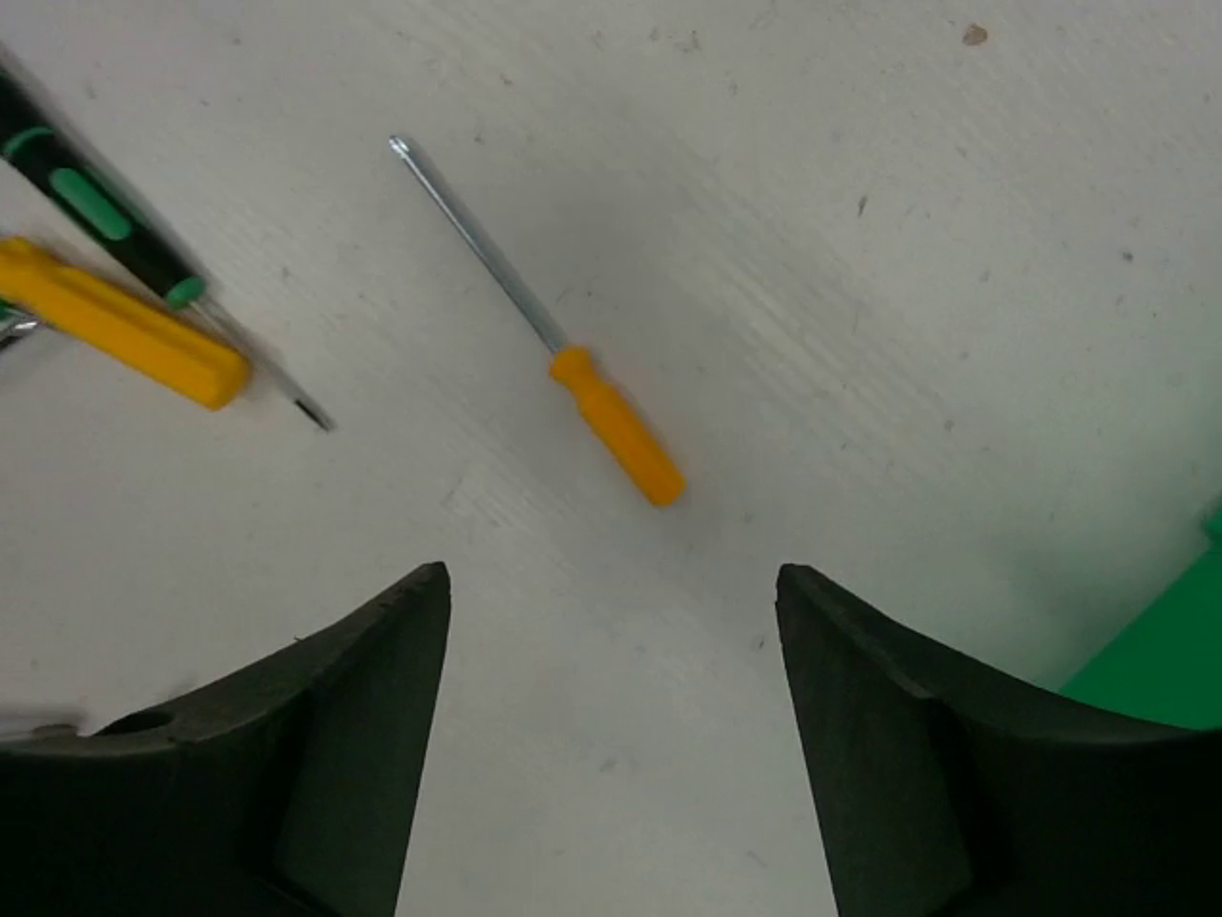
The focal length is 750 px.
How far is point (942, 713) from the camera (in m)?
0.07
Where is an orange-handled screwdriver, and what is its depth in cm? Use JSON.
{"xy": [604, 409], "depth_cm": 20.3}
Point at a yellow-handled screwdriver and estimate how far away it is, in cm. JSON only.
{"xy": [79, 304], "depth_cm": 18.9}
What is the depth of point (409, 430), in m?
0.21
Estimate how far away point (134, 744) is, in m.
0.06
